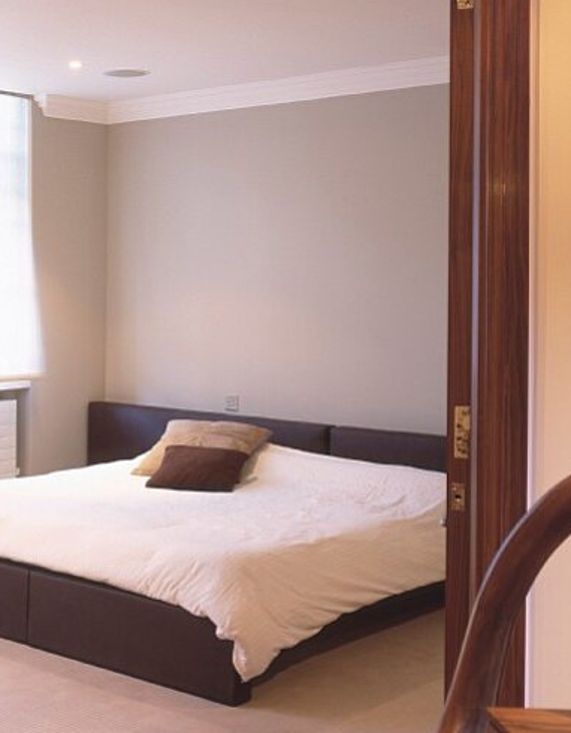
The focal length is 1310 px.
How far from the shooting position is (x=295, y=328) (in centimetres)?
732

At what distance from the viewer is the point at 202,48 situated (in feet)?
21.0

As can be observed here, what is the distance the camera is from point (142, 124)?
26.4ft

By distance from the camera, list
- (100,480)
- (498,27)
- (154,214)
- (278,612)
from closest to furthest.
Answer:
(498,27) < (278,612) < (100,480) < (154,214)

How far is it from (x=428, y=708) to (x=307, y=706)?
0.44 meters

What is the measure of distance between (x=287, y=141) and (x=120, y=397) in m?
1.97

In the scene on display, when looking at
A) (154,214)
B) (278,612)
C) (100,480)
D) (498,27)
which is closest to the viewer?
(498,27)

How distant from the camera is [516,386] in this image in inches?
101

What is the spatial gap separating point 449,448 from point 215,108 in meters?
5.35

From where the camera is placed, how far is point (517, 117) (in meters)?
2.57

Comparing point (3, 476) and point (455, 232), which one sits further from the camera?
point (3, 476)

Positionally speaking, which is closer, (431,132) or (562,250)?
(562,250)

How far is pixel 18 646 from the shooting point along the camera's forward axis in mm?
5329

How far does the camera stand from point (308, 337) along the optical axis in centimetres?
726

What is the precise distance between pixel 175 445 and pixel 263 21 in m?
2.14

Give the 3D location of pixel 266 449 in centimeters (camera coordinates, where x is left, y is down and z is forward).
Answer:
(10, 44, 686)

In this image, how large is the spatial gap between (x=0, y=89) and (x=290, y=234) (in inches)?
73.9

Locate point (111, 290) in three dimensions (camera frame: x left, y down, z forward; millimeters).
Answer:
(1100, -474, 8236)

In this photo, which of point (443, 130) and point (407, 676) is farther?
point (443, 130)

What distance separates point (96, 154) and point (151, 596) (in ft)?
13.4

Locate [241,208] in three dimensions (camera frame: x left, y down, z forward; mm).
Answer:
(258, -899, 7571)

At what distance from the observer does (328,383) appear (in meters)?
7.18

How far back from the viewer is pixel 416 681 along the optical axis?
16.5 ft
